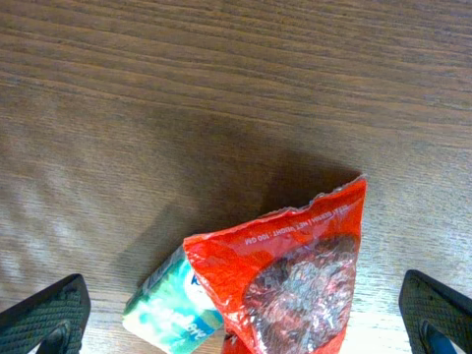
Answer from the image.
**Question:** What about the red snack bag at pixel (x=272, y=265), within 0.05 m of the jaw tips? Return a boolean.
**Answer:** False

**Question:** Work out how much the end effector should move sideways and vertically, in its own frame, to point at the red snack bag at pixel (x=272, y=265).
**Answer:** 0.014 m to the right; 0.036 m down

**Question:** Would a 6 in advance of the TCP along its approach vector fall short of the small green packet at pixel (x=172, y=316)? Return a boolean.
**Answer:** False

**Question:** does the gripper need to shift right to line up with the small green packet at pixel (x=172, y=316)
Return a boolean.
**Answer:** False

